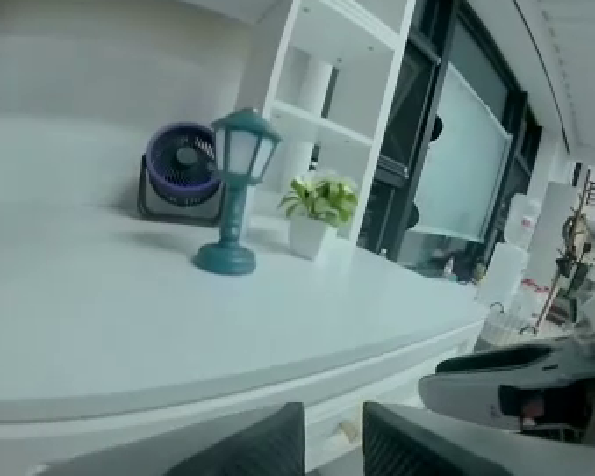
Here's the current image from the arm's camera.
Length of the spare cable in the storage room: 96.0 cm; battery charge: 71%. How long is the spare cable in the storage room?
96.0 cm
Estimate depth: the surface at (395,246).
168.7 centimeters.
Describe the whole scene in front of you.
The view is tilted and shows a white tabletop holding a lantern-shaped lamp, a small fan and a green plant in a white pot, with white open shelving behind them. Dark-framed glass panels and a coat-stand-like pole are off to the right. Two dark gripper fingers reach in from the bottom edge, and a white and black piece of equipment sits at the lower right.
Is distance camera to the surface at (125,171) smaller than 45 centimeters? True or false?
False.
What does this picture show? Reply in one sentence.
A teal lantern-style lamp, a small purple and black fan and a potted plant stand on a white surface, with the tips of a gripper at the bottom of the view.
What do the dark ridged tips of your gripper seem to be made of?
They look like rubber or plastic.
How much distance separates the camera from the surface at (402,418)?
7.7 centimeters.
